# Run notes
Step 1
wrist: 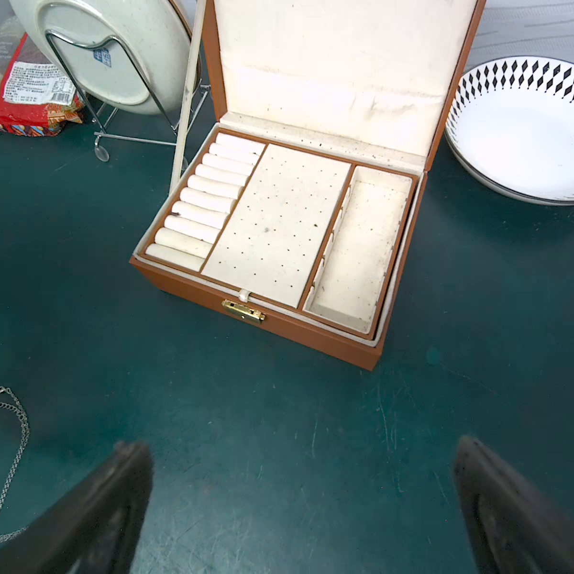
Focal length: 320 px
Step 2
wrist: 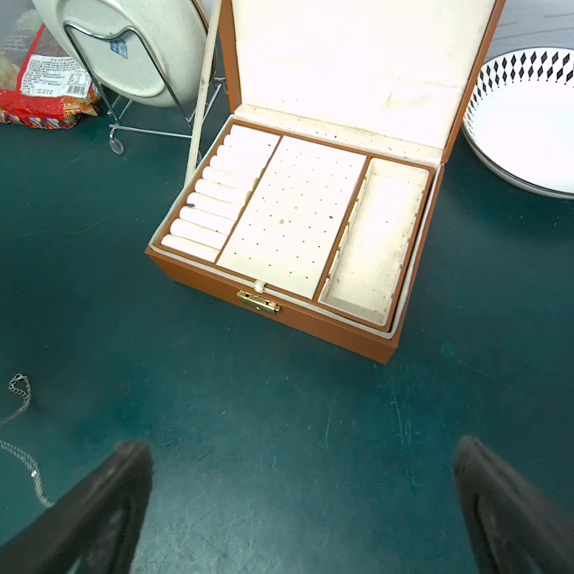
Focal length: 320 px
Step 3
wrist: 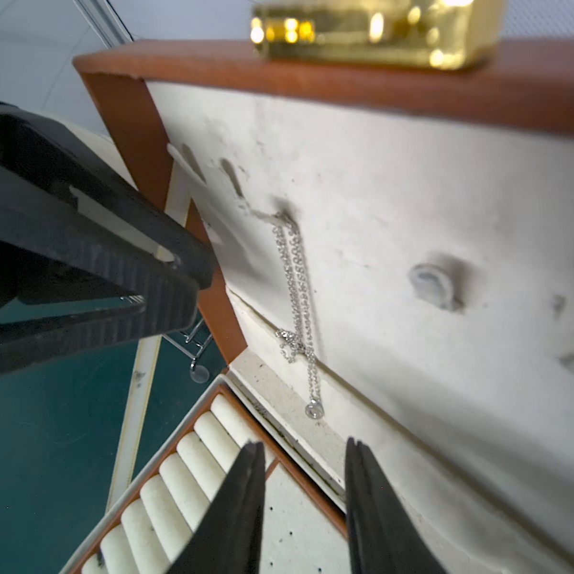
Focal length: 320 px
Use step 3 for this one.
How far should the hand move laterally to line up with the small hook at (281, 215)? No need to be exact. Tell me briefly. 5 mm to the left, more or less.
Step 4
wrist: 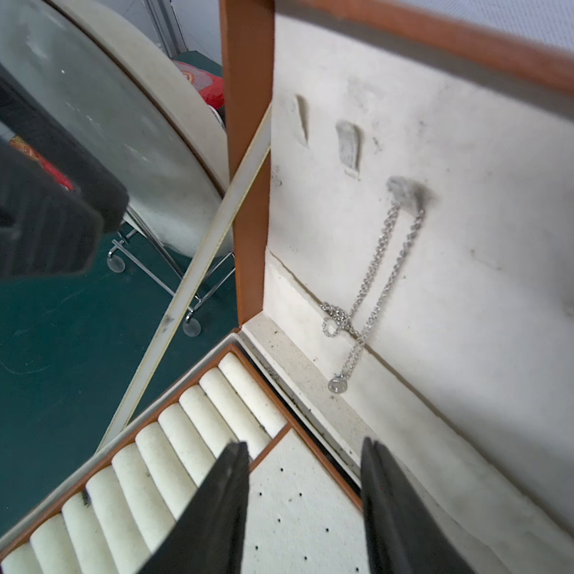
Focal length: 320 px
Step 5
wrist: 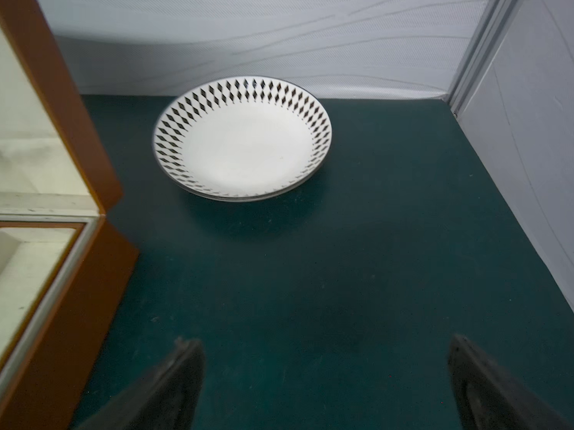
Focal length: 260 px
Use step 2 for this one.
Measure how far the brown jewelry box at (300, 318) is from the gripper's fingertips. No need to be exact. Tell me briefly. Something like 189 mm.
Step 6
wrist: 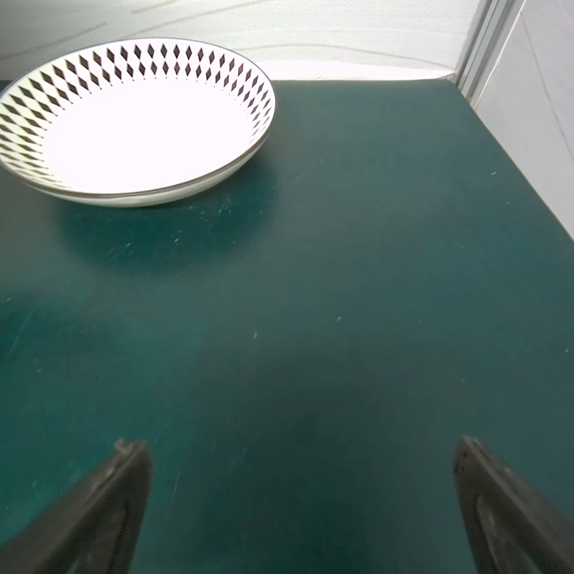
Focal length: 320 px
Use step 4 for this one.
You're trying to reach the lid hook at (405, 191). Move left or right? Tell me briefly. Easy: right.
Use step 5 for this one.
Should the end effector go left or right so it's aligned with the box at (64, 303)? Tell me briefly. Left, judging by the image.
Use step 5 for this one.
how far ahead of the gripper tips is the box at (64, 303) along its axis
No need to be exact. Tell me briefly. 64 mm forward.
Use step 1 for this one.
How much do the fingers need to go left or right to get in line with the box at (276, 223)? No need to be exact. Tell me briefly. Best guess: 21 mm to the left.
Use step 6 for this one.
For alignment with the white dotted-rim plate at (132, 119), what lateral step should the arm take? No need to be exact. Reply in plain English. For the white dotted-rim plate at (132, 119): 161 mm to the left.
